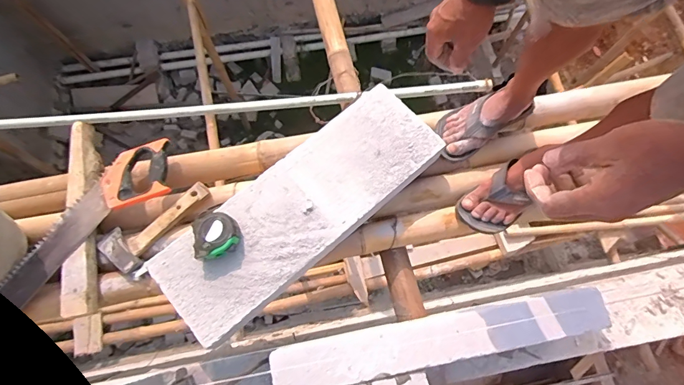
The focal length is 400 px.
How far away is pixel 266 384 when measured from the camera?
0.849 metres

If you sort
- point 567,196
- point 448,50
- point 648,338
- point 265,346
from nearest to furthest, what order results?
1. point 567,196
2. point 448,50
3. point 648,338
4. point 265,346

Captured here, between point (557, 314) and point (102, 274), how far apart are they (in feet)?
2.846

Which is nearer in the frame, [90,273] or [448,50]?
[448,50]

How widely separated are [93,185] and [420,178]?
68.0 centimetres

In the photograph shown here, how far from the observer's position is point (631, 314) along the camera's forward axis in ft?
2.950

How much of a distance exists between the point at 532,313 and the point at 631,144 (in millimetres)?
484

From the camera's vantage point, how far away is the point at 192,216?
2.741 ft

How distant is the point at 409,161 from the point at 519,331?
36.4 centimetres

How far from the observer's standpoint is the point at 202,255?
2.305 feet

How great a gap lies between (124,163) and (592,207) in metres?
0.827

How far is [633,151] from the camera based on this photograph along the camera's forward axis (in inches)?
11.88

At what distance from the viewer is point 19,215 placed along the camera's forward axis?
0.848 meters

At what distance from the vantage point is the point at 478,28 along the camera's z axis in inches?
18.95

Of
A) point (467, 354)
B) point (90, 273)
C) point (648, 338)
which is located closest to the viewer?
point (467, 354)

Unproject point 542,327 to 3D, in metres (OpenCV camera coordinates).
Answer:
(0.348, 0.233, 0.695)

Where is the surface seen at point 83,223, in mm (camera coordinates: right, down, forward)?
(-504, 61, 784)

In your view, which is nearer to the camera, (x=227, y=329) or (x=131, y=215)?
(x=227, y=329)

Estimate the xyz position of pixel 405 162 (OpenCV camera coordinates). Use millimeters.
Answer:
(126, -60, 800)

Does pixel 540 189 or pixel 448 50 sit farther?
pixel 448 50

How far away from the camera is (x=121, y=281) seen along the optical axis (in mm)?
794

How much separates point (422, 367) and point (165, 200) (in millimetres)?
614

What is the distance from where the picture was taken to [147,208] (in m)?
0.850
